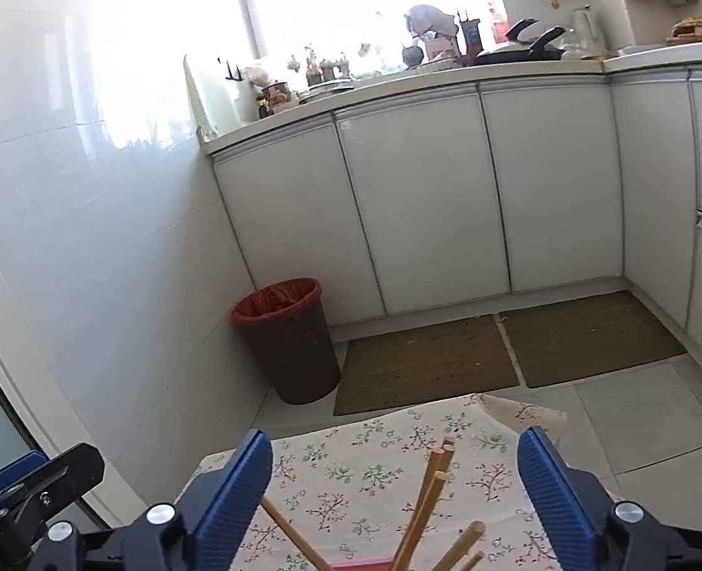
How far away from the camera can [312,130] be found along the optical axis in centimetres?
104.7

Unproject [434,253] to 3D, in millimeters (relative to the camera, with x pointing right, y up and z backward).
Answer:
(246, 98, -1145)

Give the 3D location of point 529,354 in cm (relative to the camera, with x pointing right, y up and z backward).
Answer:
(49.6, -18.4, -99.1)

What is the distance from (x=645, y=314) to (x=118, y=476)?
54.31 inches

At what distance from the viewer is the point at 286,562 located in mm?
363

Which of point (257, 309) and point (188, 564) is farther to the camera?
point (257, 309)

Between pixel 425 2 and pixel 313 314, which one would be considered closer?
pixel 313 314

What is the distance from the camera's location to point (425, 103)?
972 millimetres

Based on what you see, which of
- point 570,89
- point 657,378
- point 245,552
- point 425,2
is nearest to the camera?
point 245,552

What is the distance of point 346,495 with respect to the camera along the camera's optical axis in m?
0.43

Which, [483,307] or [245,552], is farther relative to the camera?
[483,307]

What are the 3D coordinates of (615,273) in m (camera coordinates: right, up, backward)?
(0.860, 0.064, -1.067)

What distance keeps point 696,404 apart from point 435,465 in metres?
0.84

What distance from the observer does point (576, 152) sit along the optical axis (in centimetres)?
94.2

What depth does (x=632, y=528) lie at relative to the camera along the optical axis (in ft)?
0.18

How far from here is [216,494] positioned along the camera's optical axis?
8.3 centimetres

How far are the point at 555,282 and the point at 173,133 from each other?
122.4 cm

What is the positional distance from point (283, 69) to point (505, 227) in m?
1.17

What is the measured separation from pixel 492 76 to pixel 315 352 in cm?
90.3

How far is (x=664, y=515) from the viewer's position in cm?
42.4

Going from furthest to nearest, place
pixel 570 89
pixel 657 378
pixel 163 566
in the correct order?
1. pixel 570 89
2. pixel 657 378
3. pixel 163 566

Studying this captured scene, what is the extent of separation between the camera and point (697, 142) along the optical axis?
1.739 ft

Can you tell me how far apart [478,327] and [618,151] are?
2.374ft
